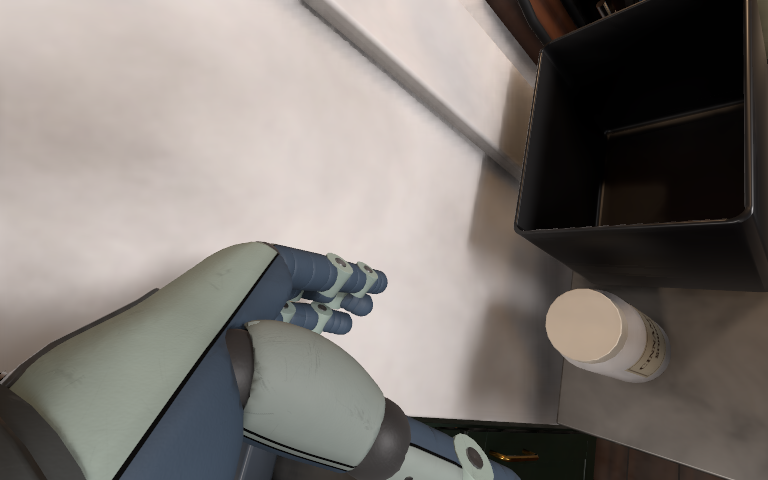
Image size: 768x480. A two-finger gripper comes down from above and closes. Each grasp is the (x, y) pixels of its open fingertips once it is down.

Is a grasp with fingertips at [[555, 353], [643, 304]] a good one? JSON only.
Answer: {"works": true}

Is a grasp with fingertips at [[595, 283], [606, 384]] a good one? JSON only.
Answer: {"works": true}

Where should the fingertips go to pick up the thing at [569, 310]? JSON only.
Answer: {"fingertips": [[587, 284], [613, 386]]}

